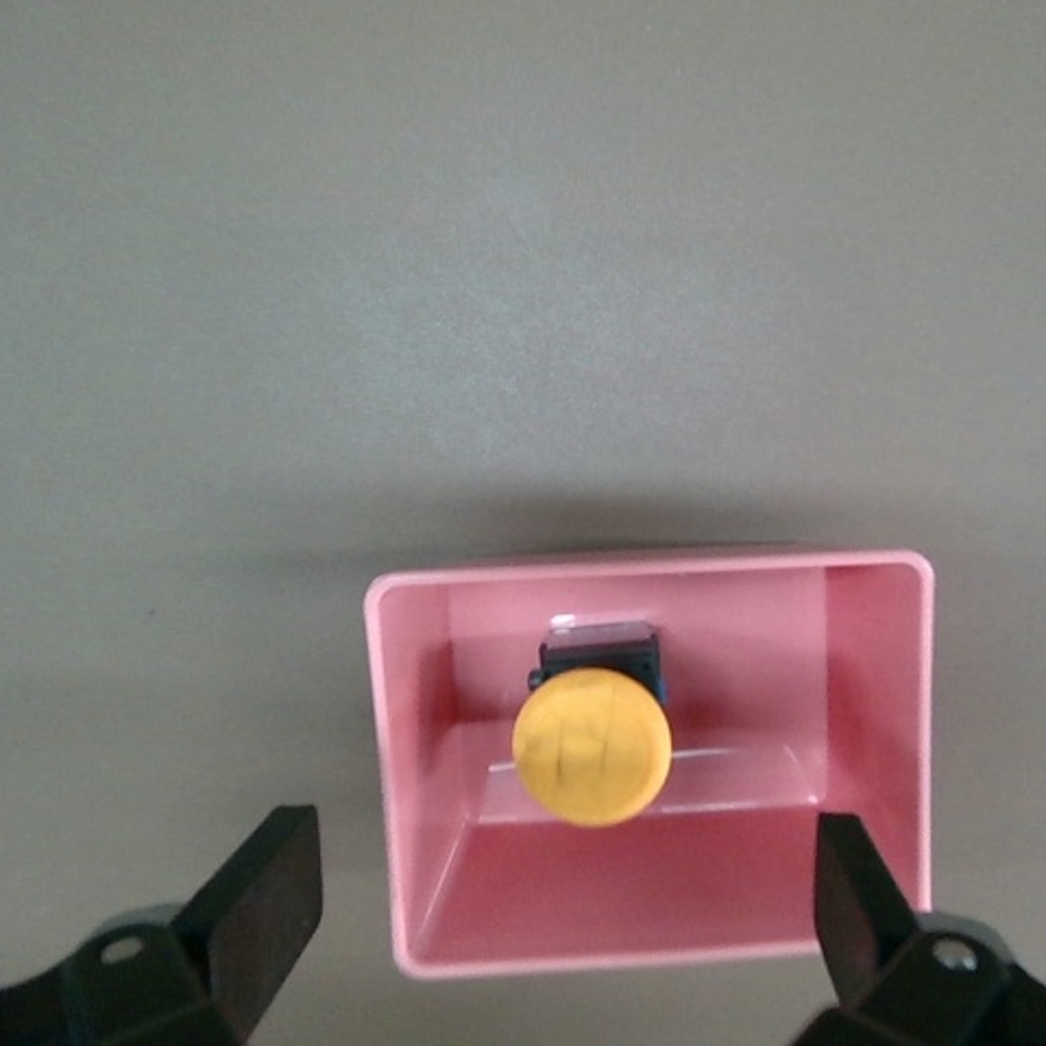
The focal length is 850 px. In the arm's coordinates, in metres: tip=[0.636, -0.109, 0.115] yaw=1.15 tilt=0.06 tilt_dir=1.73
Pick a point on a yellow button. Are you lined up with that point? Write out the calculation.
Yellow button: pixel (593, 746)
Going straight down, the gripper lands at: (576, 761)
Offset right in the image ≈ 0.004 m
Offset up in the image ≈ 0.004 m
Image right, in the arm's axes = (cos(yaw), sin(yaw)) = (cos(1.15), sin(1.15)) = (0.408, 0.913)
Image up, in the arm's axes = (-sin(yaw), cos(yaw)) = (-0.913, 0.408)
Move = offset right × image right + offset up × image up = 0.004 × (0.408, 0.913) + 0.004 × (-0.913, 0.408) = (-0.002, 0.005) m
Target = tip + move = (0.636, -0.109) + (-0.002, 0.005) = (0.634, -0.104) m
Distance to move = √((-0.002)² + 0.005²) = 0.005 m
Lined up (within 0.02 m)? 0.005 < 0.02, so yes
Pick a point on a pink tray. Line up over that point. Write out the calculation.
Pink tray: pixel (796, 652)
Going straight down, the gripper lands at: (576, 761)
Offset right in the image ≈ 0.074 m
Offset up in the image ≈ 0.006 m
Image right, in the arm's axes = (cos(yaw), sin(yaw)) = (cos(1.15), sin(1.15)) = (0.408, 0.913)
Image up, in the arm's axes = (-sin(yaw), cos(yaw)) = (-0.913, 0.408)
Move = offset right × image right + offset up × image up = 0.074 × (0.408, 0.913) + 0.006 × (-0.913, 0.408) = (0.025, 0.070) m
Target = tip + move = (0.636, -0.109) + (0.025, 0.070) = (0.661, -0.039) m
Distance to move = √(0.025² + 0.070²) = 0.074 m
Lined up to begin with (within 0.02 m)? 0.074 ≥ 0.02, so no
